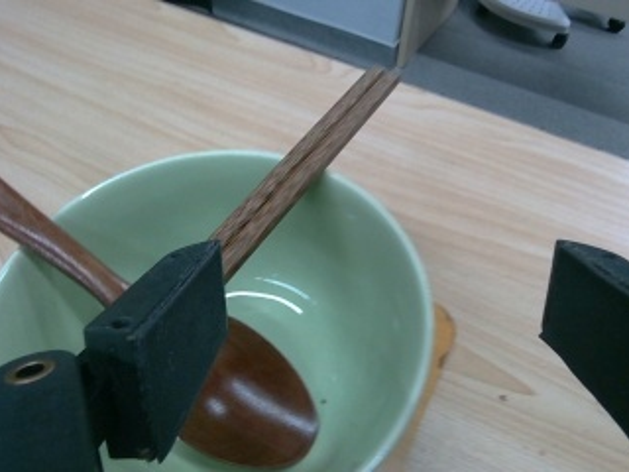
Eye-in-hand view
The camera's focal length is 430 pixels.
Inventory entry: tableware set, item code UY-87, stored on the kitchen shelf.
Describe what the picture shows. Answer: A light green bowl holding a dark wooden spoon and a pair of brown chopsticks sits on a light wood-grain table, with dark gripper fingers at the edges of the view.
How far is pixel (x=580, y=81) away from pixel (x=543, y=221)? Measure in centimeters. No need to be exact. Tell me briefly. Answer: Around 152 cm, point to point.
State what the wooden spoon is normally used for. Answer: A wooden spoon is normally used for eating, stirring or serving food.
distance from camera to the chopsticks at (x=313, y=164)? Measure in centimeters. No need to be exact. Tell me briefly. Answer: I'd estimate 15 cm.
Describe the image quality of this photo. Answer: The photo is somewhat soft and grainy, though the main objects are still easy to make out.
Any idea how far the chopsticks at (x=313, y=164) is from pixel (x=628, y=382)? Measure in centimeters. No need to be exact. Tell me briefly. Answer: Estimated: 11 cm.
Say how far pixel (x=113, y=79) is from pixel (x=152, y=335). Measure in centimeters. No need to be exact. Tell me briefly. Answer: ~29 cm
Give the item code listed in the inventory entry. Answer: The item code listed is UY-87.
